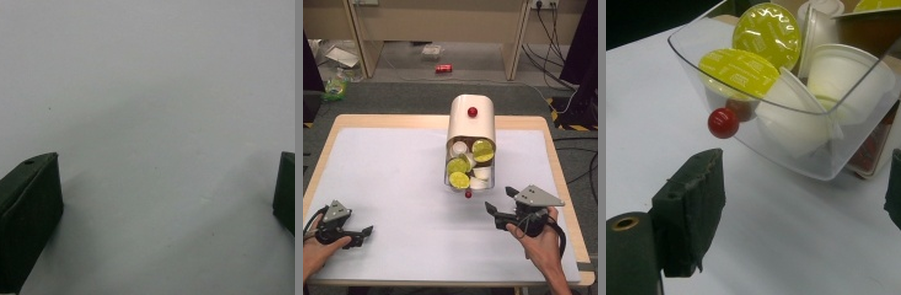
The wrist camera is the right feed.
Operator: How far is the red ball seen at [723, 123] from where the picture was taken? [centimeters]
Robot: 14.7 centimeters
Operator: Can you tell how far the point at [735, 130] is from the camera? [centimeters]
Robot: 15.2 centimeters
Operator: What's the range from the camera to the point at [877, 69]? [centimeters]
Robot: 13.3 centimeters
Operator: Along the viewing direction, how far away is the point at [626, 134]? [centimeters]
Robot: 33.1 centimeters
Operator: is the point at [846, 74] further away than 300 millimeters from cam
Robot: nope
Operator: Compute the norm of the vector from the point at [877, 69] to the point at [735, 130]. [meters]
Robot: 0.082 meters
